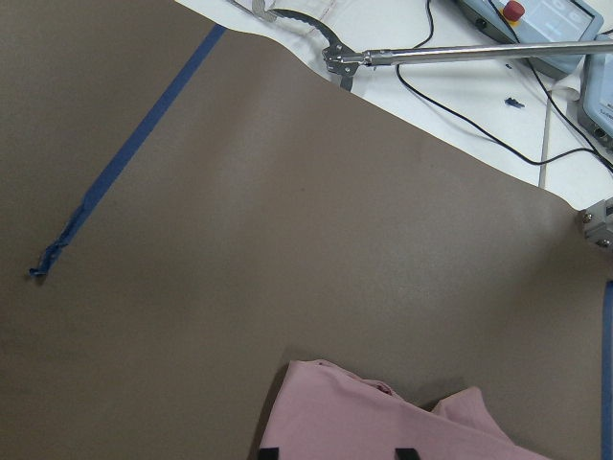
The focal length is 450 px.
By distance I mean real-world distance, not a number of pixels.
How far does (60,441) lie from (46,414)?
0.02m

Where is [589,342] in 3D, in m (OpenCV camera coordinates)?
(0.228, 0.089, 0.358)

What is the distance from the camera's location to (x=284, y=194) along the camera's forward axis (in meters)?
0.33

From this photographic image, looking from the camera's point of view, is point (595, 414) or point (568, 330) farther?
point (568, 330)

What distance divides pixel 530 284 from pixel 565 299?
0.04 meters

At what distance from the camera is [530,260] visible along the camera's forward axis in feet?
1.23

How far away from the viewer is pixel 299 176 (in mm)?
340

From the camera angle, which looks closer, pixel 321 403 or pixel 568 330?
pixel 321 403

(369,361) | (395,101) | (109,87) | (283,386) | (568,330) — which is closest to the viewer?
(283,386)

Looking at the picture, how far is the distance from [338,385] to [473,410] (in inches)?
3.92

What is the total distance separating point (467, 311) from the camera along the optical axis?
0.34 meters

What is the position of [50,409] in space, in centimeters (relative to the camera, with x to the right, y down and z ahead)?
(-13.4, 9.2, 23.2)

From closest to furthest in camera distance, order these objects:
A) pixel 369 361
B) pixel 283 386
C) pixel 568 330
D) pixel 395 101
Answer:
pixel 283 386, pixel 369 361, pixel 568 330, pixel 395 101

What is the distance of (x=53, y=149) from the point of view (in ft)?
0.95

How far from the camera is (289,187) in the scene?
0.33 m

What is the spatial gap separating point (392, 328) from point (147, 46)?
11.15 inches

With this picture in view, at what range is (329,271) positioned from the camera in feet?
1.03

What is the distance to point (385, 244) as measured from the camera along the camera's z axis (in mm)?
338

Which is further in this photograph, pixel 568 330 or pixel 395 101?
pixel 395 101

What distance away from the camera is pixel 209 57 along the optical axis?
362mm

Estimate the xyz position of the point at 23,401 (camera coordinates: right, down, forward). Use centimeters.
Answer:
(-14.7, 8.7, 22.9)

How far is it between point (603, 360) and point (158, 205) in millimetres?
362

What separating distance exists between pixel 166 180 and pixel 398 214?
17.7 cm
